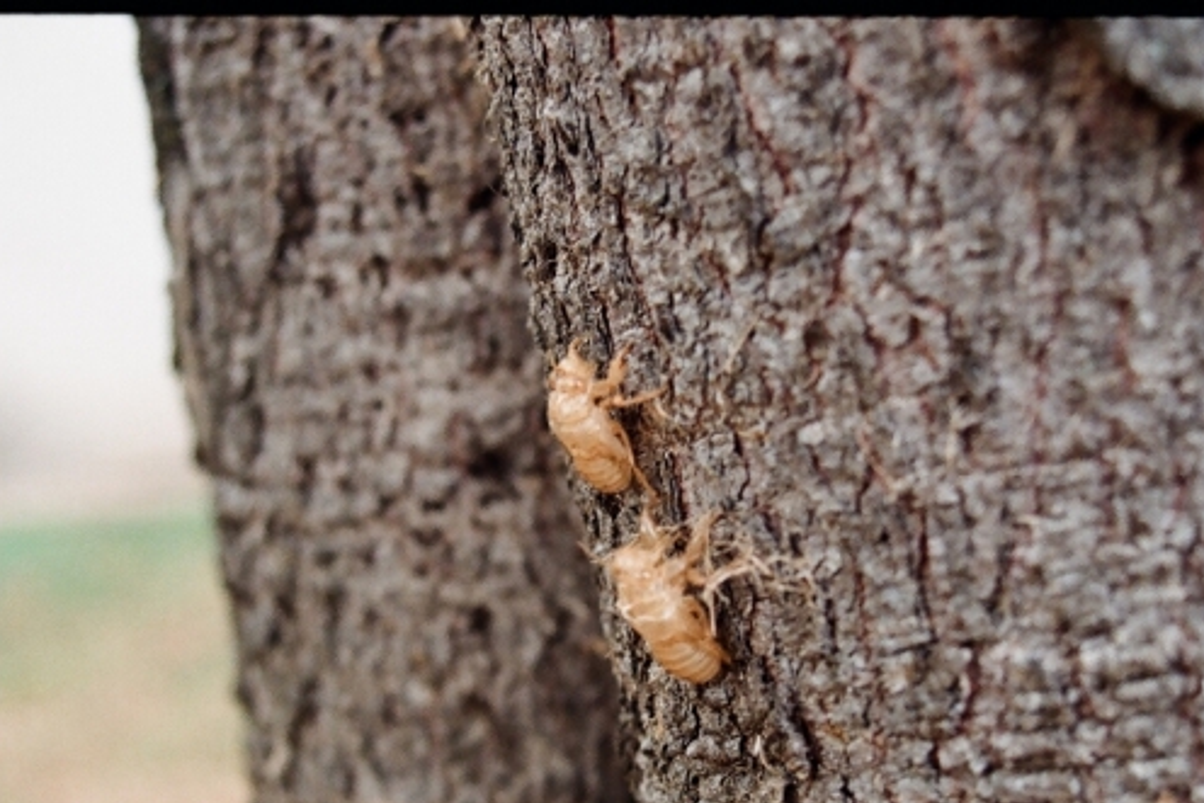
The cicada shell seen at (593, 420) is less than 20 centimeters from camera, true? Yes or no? no
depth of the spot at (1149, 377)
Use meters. 0.338 meters
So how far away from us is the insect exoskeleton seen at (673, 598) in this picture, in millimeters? 368 millimeters
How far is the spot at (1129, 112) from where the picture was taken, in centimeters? 33.1 centimeters
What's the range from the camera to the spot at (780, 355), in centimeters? 35.6 centimeters
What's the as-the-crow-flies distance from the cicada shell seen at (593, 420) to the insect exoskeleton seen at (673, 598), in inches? 1.2 inches
